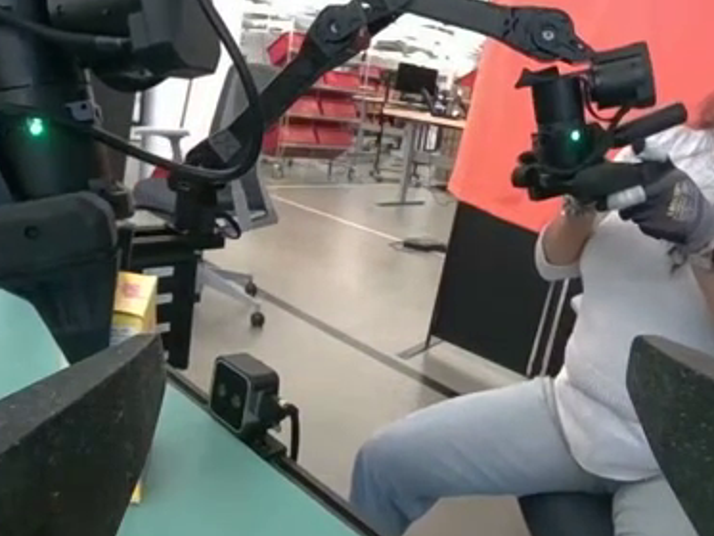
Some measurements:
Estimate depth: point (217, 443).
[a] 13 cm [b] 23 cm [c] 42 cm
c
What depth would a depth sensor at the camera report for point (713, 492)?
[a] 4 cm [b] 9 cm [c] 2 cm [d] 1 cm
b
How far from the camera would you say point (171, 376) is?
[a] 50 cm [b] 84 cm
a
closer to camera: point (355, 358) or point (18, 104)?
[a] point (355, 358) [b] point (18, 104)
b
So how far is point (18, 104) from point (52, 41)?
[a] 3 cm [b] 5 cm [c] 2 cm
a
